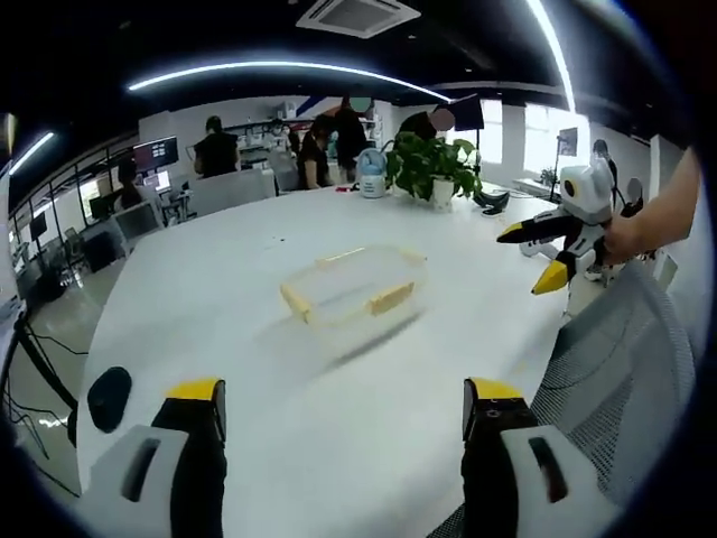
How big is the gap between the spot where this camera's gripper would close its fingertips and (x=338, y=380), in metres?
0.126

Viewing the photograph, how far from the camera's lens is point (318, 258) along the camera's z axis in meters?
0.481

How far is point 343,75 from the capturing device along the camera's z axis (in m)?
4.010

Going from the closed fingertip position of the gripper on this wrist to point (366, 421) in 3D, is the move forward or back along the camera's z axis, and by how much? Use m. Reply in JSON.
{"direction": "forward", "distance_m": 0.063}

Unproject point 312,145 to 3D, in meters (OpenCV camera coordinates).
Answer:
(-0.320, -0.981, 1.641)

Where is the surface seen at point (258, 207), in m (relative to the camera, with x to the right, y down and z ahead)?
(-0.412, -0.275, 0.946)

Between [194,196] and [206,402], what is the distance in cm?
147.1

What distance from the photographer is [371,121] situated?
5475 mm

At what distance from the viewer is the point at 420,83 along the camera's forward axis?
429.9 centimetres

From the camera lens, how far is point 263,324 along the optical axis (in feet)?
1.011

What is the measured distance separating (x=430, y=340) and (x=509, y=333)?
0.120 meters

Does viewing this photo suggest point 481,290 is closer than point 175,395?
No

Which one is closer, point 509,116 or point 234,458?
point 234,458

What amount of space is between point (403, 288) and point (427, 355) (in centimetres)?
8.5

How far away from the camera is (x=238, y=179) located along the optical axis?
1.256 meters

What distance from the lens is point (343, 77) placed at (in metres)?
4.107

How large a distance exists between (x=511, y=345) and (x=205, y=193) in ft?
5.020

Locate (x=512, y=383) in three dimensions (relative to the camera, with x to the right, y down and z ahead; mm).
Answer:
(179, 127, 199)

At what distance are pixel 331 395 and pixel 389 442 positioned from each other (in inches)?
3.03

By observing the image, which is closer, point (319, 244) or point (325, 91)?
point (319, 244)

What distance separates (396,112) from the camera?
5.746 metres

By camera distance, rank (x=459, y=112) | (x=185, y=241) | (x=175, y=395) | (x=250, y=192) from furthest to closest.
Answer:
(x=459, y=112), (x=250, y=192), (x=185, y=241), (x=175, y=395)

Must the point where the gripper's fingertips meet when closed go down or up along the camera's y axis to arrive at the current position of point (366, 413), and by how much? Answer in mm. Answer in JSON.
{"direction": "down", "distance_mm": 84}

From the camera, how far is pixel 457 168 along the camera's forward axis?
0.730 m

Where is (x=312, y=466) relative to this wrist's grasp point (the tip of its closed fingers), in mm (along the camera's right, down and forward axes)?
(-32, 114, 22)

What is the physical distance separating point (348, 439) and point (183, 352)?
0.247m

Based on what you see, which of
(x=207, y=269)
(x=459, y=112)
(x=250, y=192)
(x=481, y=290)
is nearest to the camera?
(x=481, y=290)
